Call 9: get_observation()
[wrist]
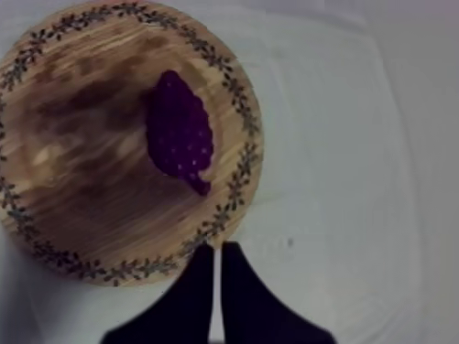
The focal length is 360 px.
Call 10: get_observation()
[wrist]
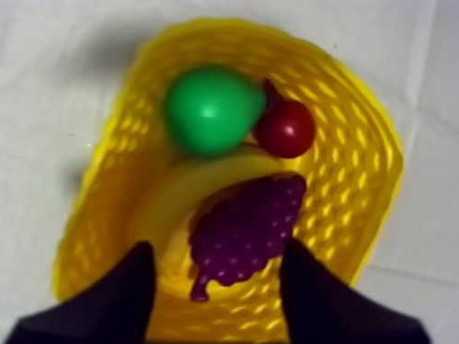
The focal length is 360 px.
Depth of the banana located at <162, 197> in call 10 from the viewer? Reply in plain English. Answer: It's about 0.255 meters away.
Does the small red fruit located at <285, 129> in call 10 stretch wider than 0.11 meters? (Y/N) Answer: N.
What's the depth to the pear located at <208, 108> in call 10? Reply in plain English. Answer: I'd say 0.222 meters.
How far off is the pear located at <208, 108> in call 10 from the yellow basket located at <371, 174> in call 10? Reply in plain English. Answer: ~0.121 meters
